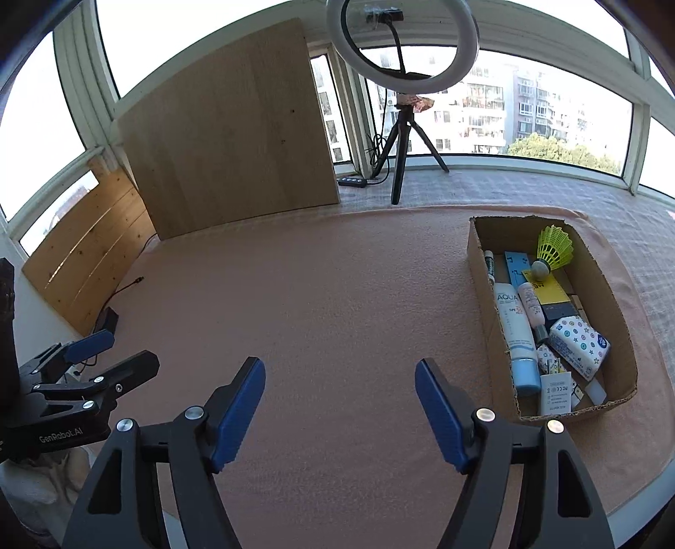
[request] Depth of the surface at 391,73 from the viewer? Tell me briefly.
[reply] The camera is 32.7 centimetres from the surface at 391,73.
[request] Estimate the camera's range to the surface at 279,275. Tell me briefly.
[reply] I'd say 40.5 centimetres.
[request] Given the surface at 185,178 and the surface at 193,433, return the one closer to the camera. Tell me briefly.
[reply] The closer one is the surface at 193,433.
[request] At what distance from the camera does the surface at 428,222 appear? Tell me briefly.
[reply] 41.0 centimetres from the camera.
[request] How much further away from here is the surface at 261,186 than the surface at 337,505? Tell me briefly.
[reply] The gap is 32.5 centimetres.
